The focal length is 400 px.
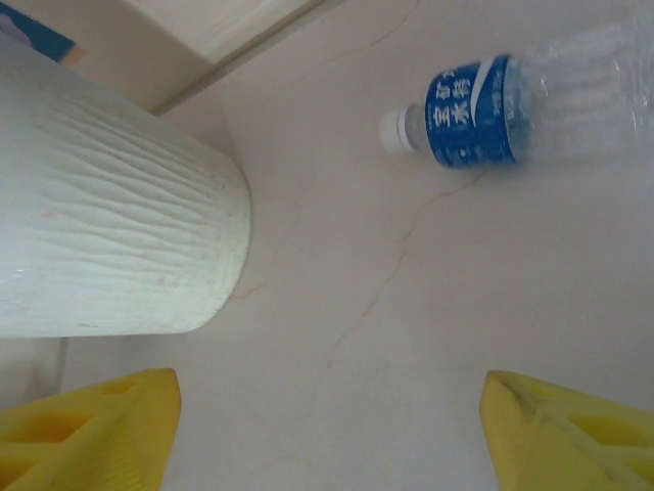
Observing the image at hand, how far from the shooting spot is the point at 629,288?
0.21 meters

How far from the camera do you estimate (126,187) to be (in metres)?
0.31

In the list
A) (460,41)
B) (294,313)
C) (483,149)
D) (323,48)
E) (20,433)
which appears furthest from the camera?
(323,48)

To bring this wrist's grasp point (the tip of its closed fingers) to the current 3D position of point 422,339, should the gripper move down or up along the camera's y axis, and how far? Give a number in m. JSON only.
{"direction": "down", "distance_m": 0.032}

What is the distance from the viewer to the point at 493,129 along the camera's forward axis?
223 millimetres

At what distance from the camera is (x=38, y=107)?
266mm

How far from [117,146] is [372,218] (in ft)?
0.68

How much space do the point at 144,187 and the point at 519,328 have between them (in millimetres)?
293

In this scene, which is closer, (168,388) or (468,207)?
(168,388)

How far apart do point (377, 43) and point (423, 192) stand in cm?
16.0

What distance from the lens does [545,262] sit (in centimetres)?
24.2

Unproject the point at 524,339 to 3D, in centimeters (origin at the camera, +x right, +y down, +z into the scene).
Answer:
(12.1, 5.7, 24.1)

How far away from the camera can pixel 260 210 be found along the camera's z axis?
16.51 inches

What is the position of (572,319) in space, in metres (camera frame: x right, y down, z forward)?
(0.142, 0.042, 0.228)

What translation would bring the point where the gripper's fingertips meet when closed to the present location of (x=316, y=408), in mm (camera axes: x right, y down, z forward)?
(-8, 98, 230)

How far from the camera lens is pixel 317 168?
38.0cm

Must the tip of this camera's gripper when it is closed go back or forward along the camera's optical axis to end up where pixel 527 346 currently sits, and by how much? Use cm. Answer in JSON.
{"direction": "forward", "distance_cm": 14.5}

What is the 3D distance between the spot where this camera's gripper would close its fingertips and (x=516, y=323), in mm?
192

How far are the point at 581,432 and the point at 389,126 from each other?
0.24 meters

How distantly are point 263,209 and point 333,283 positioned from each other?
0.416ft

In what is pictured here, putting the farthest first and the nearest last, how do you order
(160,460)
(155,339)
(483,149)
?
(155,339) → (483,149) → (160,460)

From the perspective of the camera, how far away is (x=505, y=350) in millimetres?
246

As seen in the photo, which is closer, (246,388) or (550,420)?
(550,420)

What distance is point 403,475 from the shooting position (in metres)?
0.27

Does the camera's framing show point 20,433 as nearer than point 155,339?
Yes

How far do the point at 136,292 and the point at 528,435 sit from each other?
1.090ft

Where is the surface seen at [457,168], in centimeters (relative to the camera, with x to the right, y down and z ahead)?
(8.6, -5.0, 26.0)
